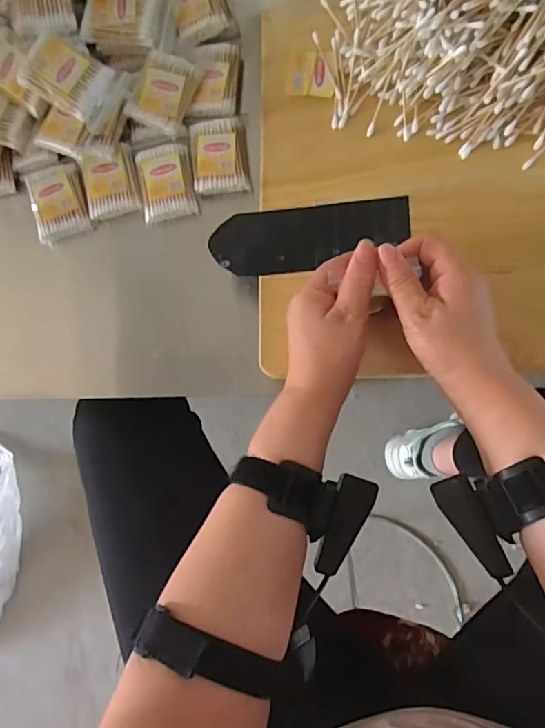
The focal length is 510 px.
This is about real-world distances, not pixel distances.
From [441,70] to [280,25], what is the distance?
0.165 metres

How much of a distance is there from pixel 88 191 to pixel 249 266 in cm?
20.7

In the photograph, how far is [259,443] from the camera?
0.350 meters

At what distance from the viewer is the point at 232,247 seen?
46.7 cm

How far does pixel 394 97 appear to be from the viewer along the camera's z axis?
1.475 ft

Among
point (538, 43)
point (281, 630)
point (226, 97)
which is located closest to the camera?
point (281, 630)

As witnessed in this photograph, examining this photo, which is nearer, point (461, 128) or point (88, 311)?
point (461, 128)

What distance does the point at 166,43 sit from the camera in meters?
0.513

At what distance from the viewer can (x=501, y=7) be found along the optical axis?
38.9 cm

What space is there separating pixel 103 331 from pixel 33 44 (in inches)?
11.12

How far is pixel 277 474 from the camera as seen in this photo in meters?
0.333

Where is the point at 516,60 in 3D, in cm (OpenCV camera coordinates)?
(19.6, -24.3, 40.6)

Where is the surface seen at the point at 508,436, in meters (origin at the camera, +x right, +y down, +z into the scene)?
(0.153, 0.047, 0.329)

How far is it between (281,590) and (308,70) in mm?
440

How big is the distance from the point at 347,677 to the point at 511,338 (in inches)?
13.59

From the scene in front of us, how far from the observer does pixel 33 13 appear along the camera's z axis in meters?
0.493

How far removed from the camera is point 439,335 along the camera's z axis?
34.5 cm

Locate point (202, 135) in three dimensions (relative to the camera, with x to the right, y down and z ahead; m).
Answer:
(-0.072, -0.234, 0.518)

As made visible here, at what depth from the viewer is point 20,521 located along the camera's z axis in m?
0.954

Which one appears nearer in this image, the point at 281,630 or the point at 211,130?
the point at 281,630

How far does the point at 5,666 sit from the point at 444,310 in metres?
1.052

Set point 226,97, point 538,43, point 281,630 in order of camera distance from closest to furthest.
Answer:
point 281,630
point 538,43
point 226,97
